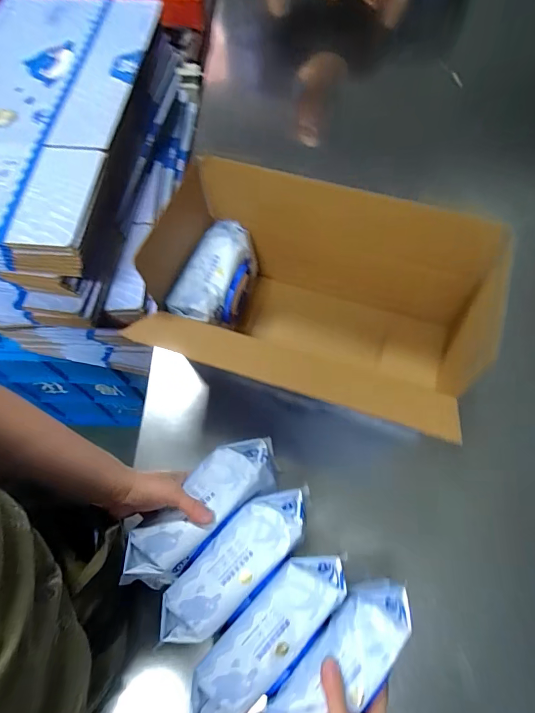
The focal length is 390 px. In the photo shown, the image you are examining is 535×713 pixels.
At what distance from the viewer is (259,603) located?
37.9 centimetres

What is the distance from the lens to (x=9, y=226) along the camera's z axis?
60.2cm

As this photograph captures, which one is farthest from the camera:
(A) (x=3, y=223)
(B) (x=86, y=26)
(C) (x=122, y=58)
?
(B) (x=86, y=26)

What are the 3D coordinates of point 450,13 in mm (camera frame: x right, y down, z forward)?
(646, -1166, 1495)

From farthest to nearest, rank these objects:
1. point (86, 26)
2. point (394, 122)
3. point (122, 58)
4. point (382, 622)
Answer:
point (394, 122) → point (86, 26) → point (122, 58) → point (382, 622)

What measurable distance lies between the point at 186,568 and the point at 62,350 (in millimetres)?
703

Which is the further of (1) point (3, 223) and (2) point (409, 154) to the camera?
(2) point (409, 154)

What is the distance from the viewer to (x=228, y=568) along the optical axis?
398 mm

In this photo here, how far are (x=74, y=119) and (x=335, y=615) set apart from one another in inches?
32.75

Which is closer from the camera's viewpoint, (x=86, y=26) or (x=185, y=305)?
(x=185, y=305)

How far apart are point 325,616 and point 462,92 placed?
79.48 inches

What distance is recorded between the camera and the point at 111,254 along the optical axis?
69.4 centimetres

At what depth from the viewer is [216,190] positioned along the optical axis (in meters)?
0.645

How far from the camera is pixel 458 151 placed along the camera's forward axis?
1875 millimetres

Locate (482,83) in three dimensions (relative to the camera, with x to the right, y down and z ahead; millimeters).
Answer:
(841, -1033, 1623)

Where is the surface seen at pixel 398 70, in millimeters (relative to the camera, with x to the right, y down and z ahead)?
(546, -1146, 1748)

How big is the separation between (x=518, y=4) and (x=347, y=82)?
2.208ft

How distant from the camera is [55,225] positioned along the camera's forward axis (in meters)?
0.595

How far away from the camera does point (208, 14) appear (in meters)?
1.198

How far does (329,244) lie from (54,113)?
51.5 centimetres

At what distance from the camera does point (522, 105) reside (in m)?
1.569

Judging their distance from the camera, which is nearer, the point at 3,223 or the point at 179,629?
the point at 179,629

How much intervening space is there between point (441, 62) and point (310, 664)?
80.27 inches
